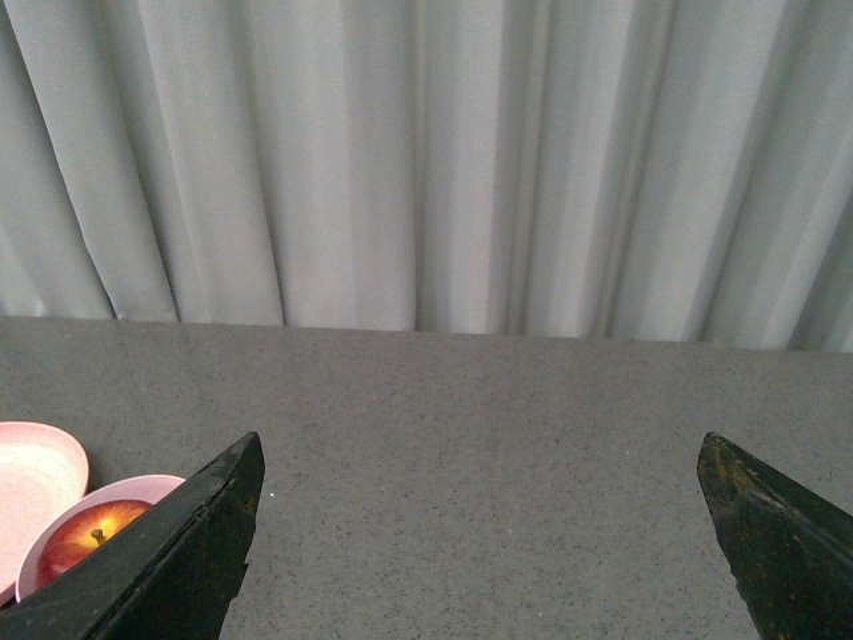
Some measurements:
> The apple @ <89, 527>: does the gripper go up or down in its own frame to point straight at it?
down
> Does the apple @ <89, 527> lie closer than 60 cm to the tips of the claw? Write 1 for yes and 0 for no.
1
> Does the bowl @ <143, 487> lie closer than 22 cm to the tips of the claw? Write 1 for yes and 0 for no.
0
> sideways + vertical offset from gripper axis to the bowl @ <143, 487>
22.8 cm left and 24.2 cm down
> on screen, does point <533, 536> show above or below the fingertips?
below
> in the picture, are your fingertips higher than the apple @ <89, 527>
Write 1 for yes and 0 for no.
1
